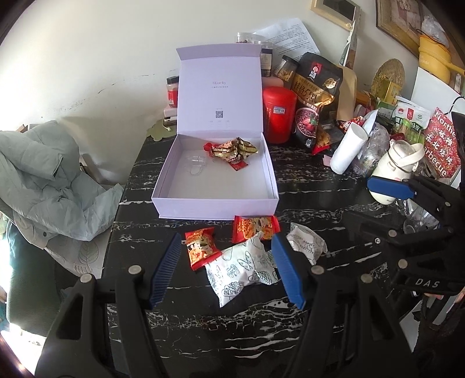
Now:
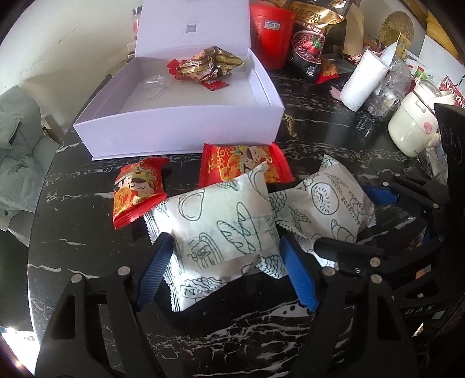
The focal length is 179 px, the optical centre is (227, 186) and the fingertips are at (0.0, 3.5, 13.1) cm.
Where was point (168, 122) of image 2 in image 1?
[216, 206]
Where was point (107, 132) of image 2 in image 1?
[176, 206]
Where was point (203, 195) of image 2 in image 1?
[232, 249]
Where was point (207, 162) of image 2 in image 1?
[237, 226]
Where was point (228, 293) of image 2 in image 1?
[245, 292]
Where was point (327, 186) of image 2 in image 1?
[292, 241]
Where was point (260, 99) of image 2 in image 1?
[268, 182]
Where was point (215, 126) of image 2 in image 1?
[241, 208]
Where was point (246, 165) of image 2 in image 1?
[257, 229]
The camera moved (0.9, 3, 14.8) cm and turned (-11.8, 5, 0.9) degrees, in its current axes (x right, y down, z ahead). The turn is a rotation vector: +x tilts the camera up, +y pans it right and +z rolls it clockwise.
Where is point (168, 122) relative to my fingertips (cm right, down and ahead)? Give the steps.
Same point in image 1: (216, 206)
Lens distortion: too large to triangulate
Depth by eye ~ 14.9 cm
Right of the camera ~ -5.3 cm
Down from the camera ~ -5.8 cm
Offset = (right, down, depth) - fingertips = (-5.3, -5.8, 14.9) - (0.0, 3.5, 13.1) = (-5.3, -9.3, 1.8) cm
Is that point where the fingertips would close? no
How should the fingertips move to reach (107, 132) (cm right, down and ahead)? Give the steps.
Same point in image 1: (176, 206)
Lens distortion: too large to triangulate
Depth by eye ~ 14.7 cm
Right of the camera ~ -12.2 cm
Down from the camera ~ -5.5 cm
Offset = (right, down, depth) - fingertips = (-12.2, -5.5, 14.7) - (0.0, 3.5, 13.1) = (-12.2, -9.0, 1.6) cm
Is that point where the fingertips would close? no
